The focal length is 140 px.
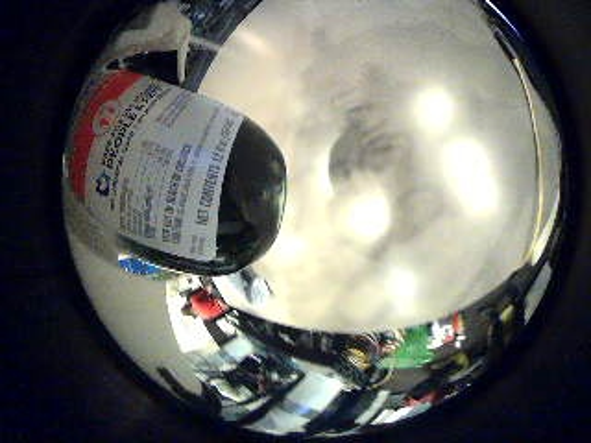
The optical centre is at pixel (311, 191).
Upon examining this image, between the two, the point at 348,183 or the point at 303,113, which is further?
the point at 303,113

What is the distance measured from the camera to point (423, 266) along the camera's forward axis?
0.112m

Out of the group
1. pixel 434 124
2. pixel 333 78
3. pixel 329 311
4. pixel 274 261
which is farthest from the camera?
pixel 274 261

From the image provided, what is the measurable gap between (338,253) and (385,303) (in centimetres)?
9.9

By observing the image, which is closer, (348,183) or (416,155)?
(416,155)

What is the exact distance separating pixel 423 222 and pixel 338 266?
116 millimetres

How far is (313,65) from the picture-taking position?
0.527ft

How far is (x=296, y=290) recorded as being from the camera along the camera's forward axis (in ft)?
0.686

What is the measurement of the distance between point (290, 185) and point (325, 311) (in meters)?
0.219

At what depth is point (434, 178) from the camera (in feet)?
0.350

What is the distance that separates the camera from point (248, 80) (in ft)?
0.778

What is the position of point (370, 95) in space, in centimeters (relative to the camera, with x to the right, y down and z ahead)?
(6.1, -9.8, 13.0)

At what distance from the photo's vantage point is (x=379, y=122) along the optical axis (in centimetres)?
12.9

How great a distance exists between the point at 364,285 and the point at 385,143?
173mm

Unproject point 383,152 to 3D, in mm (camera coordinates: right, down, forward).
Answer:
(70, -32, 131)

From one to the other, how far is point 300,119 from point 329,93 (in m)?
0.051

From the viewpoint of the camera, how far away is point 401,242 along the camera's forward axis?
0.126 metres

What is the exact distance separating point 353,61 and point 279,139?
0.147 m

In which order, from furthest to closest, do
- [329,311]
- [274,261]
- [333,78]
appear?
[274,261]
[329,311]
[333,78]

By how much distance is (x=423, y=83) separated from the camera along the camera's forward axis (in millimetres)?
98

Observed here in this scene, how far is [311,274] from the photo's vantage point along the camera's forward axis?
189 millimetres

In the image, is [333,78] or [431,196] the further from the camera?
[333,78]

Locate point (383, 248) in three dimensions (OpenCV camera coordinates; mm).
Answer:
(76, 71, 136)
